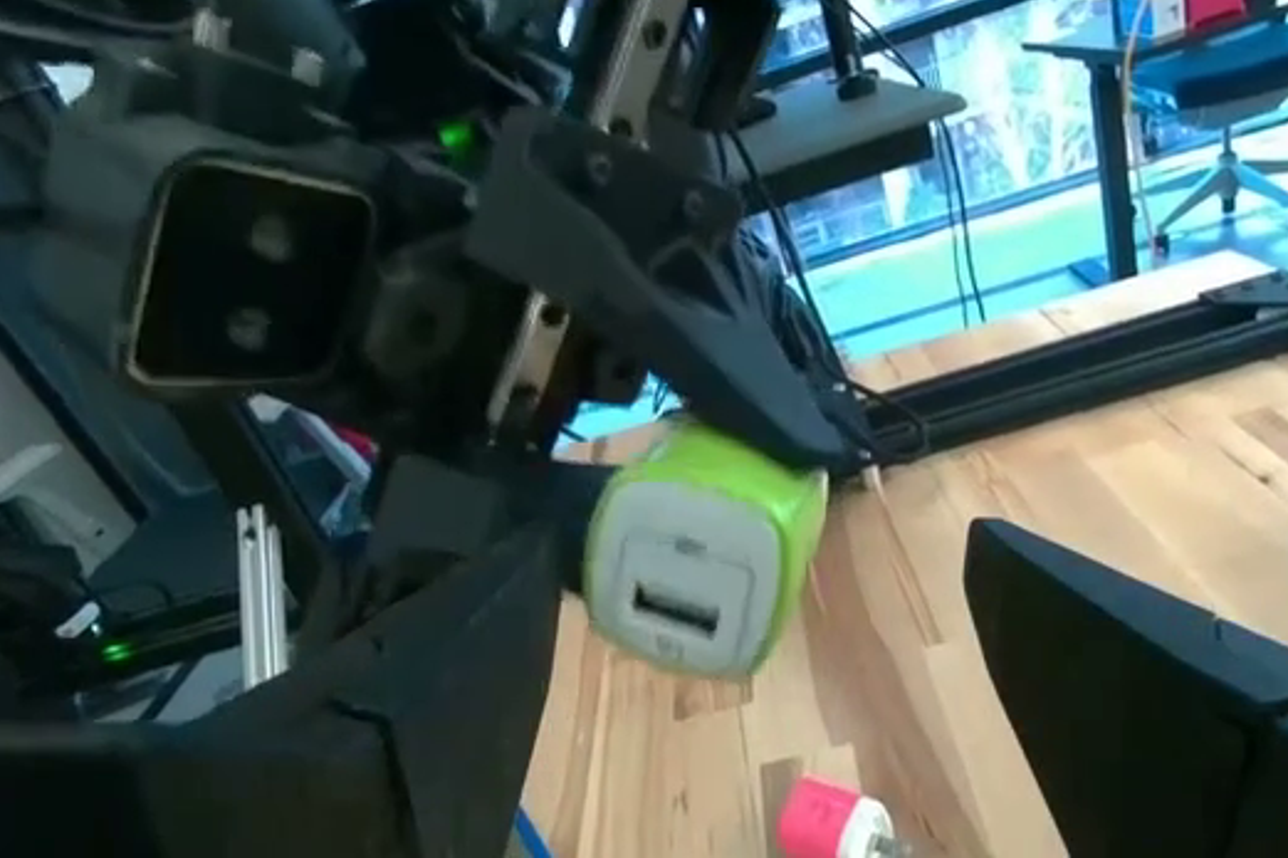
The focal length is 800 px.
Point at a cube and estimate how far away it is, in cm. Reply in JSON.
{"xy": [693, 557], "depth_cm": 10.9}
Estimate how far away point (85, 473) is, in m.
2.06
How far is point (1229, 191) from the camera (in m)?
2.82
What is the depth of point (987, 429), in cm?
54.4
